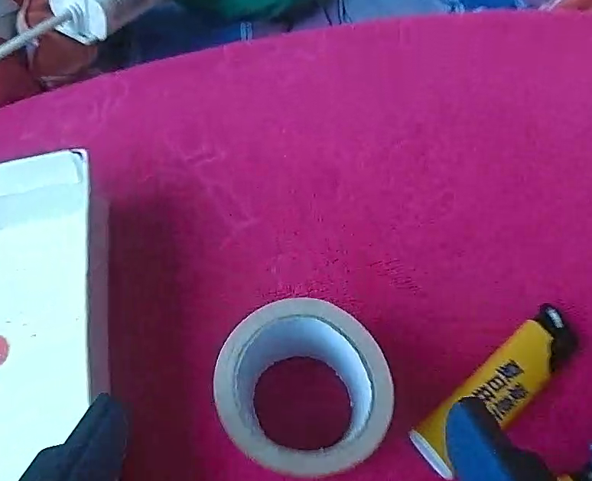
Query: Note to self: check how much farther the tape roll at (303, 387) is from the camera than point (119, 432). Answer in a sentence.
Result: The depth of the tape roll at (303, 387) minus the depth of point (119, 432) comes out to 2.8 inches.
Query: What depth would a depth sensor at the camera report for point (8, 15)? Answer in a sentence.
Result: Point (8, 15) is at a depth of 9.2 inches.
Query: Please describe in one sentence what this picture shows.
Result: The picture shows a roll of tape, a yellow and black object resembling a lighter, and part of a white box-like object on a bright pink surface, with dark gripper tips at the lower edge.
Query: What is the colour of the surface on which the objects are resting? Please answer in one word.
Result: Pink
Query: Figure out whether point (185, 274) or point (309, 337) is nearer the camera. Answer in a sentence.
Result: Between point (309, 337) and point (185, 274), the one closer to the camera is point (309, 337).
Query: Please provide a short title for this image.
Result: Tape Roll on a Tabletop
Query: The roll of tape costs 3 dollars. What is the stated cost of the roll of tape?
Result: 3 dollars
